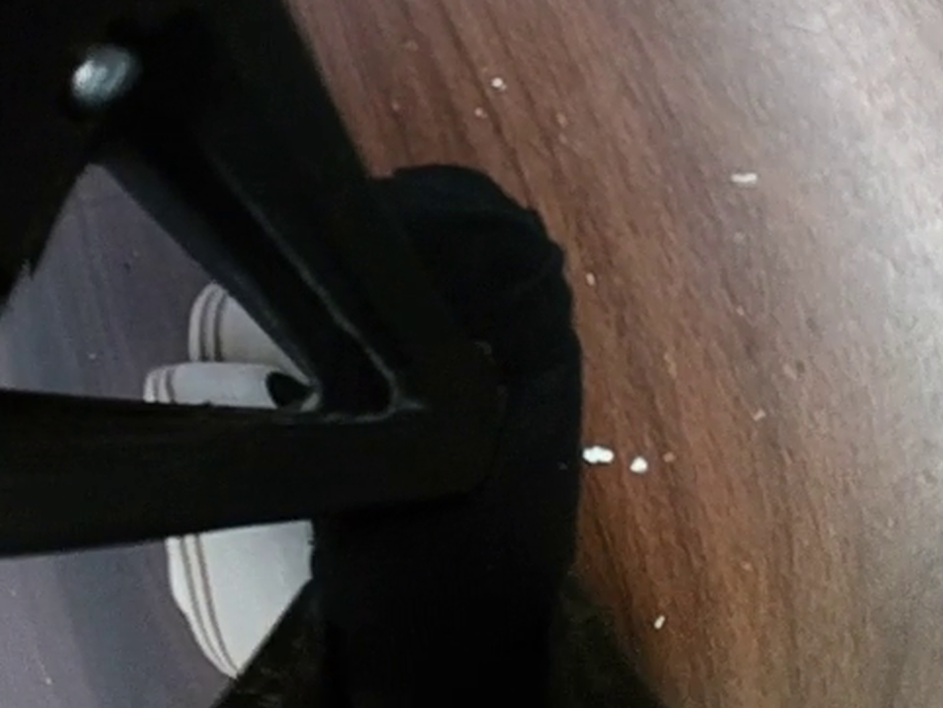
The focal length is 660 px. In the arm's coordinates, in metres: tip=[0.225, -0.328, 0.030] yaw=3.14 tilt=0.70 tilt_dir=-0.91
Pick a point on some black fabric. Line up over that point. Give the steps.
Black fabric: pixel (437, 593)
Where the gripper would land: (440, 611)
Error right in the image ~ 0.005 m
Error up in the image ~ 0.008 m
Image right, in the arm's axes = (cos(yaw), sin(yaw)) = (cos(3.14), sin(3.14)) = (-1.000, 0.002)
Image up, in the arm's axes = (-sin(yaw), cos(yaw)) = (-0.002, -1.000)
Move = error right * image right + error up * image up = 0.005 * (-1.000, 0.002) + 0.008 * (-0.002, -1.000) = (-0.005, -0.008) m
Goal = tip + move = (0.225, -0.328) + (-0.005, -0.008) = (0.220, -0.336) m
Distance to move = sqrt((-0.005)**2 + (-0.008)**2) = 0.009 m
Lined up to begin with (within 0.02 m)? 0.009 < 0.02, so yes
